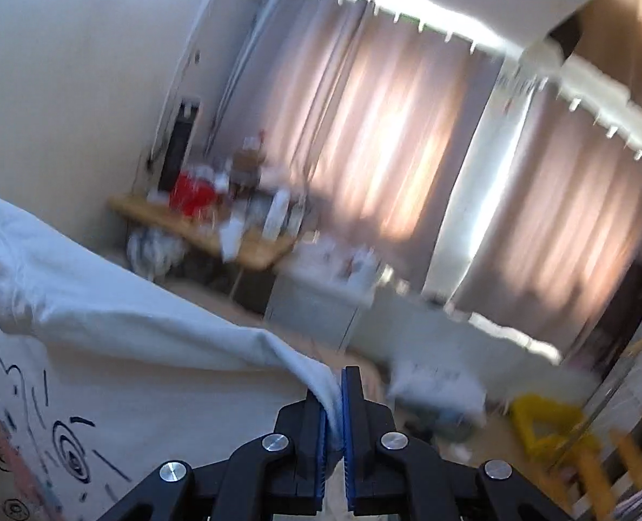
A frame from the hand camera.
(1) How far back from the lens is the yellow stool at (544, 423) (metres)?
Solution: About 1.84m.
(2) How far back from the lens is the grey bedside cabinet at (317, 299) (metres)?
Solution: About 1.62m.
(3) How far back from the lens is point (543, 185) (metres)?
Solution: About 1.62m.
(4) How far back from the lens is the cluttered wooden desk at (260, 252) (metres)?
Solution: About 1.42m.
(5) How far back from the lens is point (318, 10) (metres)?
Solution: About 1.62m.
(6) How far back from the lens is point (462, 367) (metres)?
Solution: About 1.93m.
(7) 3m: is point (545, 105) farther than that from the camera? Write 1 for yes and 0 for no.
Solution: 0
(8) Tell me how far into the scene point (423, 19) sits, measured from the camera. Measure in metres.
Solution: About 1.53m.
